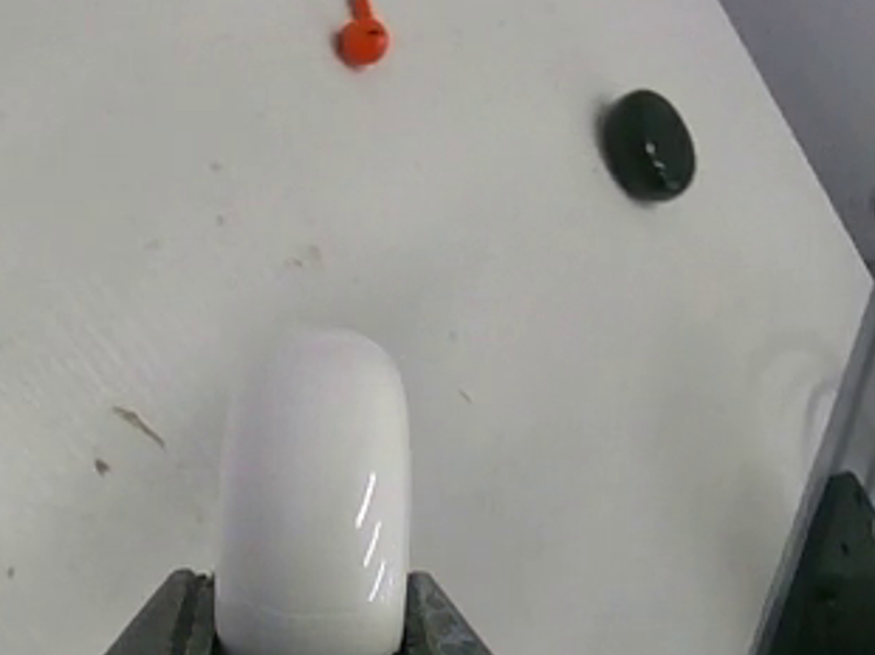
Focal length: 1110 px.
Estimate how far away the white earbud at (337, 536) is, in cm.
11.9
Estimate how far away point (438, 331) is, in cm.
36.1
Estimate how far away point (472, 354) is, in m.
0.37
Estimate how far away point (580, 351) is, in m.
0.42
